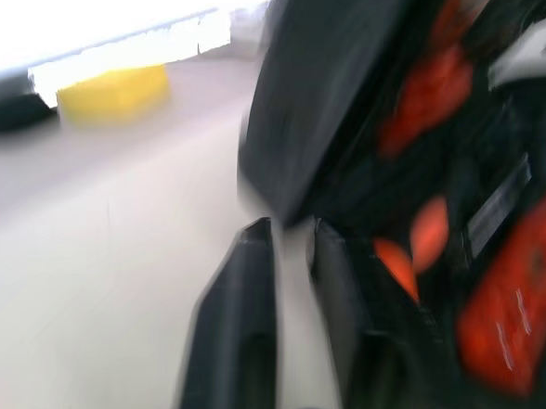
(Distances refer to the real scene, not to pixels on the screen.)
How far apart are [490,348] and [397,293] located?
66mm

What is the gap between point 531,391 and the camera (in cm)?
10.0

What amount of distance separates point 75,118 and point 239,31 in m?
0.290

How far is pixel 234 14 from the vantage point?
56.8 centimetres

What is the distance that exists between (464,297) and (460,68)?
0.073m

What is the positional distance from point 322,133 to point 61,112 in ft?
1.519

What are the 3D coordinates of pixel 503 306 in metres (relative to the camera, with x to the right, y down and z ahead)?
(0.072, 0.032, 0.114)

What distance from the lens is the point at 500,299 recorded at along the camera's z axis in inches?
4.48

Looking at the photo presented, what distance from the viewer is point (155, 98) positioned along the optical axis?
436mm

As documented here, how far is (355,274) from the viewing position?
71 millimetres

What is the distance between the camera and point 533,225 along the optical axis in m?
0.119

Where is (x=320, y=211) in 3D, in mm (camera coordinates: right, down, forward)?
(14, 2, 106)

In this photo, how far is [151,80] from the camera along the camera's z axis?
0.443 m

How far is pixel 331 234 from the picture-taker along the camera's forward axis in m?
0.087

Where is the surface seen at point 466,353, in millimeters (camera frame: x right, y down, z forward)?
(58, 45, 108)

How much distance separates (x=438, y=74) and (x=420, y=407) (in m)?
0.093

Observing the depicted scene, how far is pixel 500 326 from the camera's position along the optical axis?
0.110 metres

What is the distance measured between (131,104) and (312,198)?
1.239ft
